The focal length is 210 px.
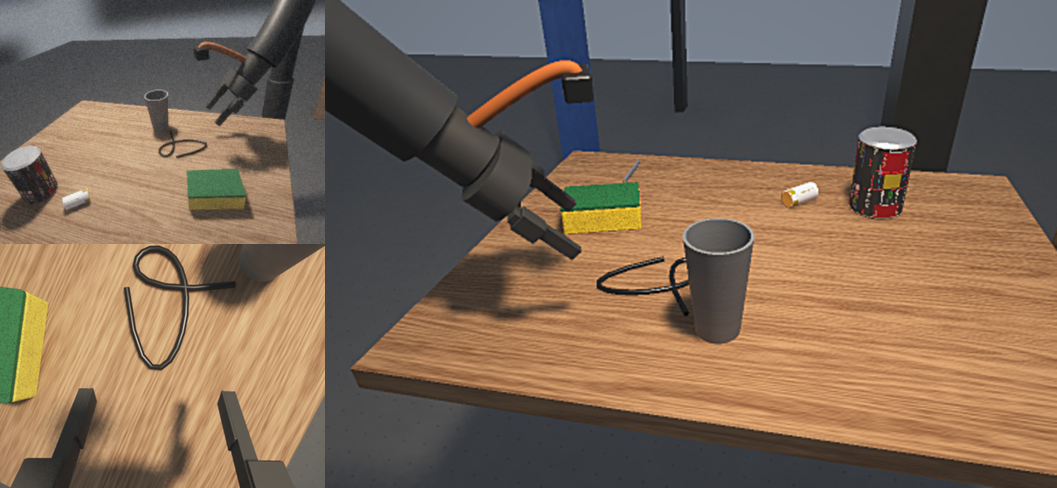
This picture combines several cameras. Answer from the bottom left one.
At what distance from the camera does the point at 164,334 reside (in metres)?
0.226

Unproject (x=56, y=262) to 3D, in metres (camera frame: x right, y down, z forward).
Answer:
(-0.115, -0.113, 0.233)

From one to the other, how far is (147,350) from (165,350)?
0.019 metres

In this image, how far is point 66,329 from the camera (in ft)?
0.764

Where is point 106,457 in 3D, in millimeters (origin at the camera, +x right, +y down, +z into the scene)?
(-61, 100, 232)

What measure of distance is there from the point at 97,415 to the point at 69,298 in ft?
0.430

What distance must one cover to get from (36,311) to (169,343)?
138 millimetres

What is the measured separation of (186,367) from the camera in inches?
8.86

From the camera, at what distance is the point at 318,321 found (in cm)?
21.6

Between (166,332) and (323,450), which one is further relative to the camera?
(323,450)

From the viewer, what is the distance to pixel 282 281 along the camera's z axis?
0.218 m

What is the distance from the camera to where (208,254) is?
8.75 inches

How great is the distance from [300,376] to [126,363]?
0.182m

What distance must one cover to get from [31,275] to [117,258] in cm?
9.7

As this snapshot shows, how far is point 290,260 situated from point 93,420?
0.769ft

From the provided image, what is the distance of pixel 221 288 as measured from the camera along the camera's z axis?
8.73 inches

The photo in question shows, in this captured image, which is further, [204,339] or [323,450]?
[323,450]

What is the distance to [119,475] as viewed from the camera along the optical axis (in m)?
0.231

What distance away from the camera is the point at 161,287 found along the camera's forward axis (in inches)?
8.69

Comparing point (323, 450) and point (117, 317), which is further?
point (323, 450)

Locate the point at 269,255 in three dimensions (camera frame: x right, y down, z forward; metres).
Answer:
(0.084, -0.086, 0.165)
